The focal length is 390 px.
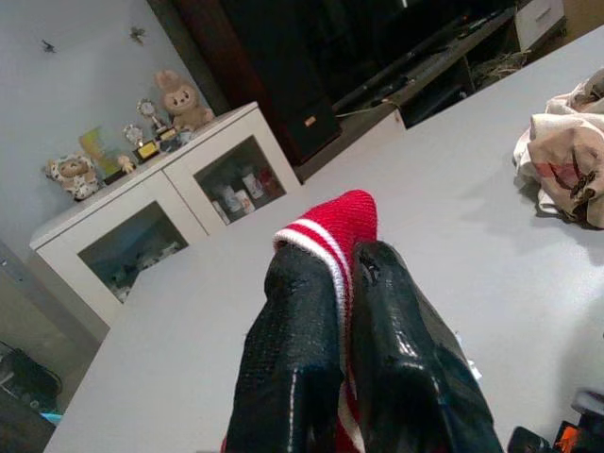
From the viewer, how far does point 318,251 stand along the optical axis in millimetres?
80

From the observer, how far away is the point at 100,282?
1061 mm

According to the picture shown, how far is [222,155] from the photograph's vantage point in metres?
1.227

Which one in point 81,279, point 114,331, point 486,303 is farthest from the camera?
point 81,279

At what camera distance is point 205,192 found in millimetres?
1229

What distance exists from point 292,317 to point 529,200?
0.502 meters

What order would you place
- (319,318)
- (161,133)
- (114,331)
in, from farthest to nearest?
(161,133) > (114,331) > (319,318)

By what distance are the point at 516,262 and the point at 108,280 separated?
3.498 ft

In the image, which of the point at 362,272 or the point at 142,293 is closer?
the point at 362,272

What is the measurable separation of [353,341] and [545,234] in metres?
0.423

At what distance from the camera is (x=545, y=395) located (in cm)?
27.2

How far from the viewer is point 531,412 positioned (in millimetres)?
267

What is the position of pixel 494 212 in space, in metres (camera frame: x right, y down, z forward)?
(0.245, -0.018, 0.490)

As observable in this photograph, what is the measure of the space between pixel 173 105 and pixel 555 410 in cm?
146.0

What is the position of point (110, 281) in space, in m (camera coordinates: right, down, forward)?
(-0.568, 0.160, 1.105)

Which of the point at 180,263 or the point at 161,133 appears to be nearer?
the point at 180,263

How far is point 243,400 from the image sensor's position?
60mm

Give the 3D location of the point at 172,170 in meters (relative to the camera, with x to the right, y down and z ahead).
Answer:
(-0.400, -0.170, 1.140)

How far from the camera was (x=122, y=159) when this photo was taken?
1314mm

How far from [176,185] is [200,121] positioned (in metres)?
0.428

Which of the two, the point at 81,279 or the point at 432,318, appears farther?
the point at 81,279

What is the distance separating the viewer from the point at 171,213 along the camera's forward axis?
115.2 centimetres

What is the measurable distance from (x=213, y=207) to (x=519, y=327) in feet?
3.399
